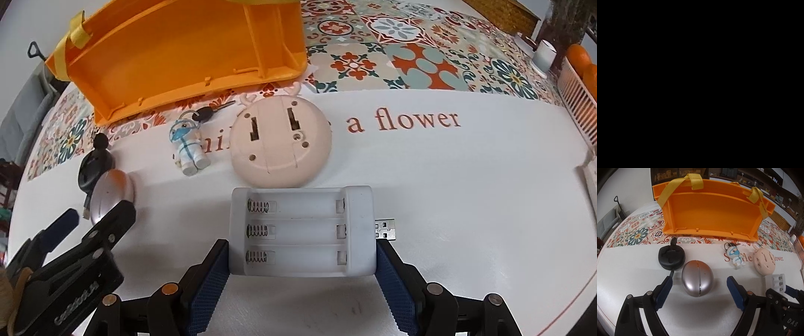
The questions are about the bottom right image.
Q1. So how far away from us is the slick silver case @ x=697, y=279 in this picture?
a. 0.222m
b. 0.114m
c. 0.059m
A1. b

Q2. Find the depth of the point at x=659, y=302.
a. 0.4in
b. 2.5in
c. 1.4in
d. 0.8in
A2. b

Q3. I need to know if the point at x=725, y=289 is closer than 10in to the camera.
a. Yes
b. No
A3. a

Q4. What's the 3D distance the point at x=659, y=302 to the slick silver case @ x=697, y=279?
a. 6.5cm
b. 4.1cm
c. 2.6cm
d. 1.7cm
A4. a

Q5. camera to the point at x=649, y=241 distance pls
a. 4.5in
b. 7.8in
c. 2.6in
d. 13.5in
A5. b

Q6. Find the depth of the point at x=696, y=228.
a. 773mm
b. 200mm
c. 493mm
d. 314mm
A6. b

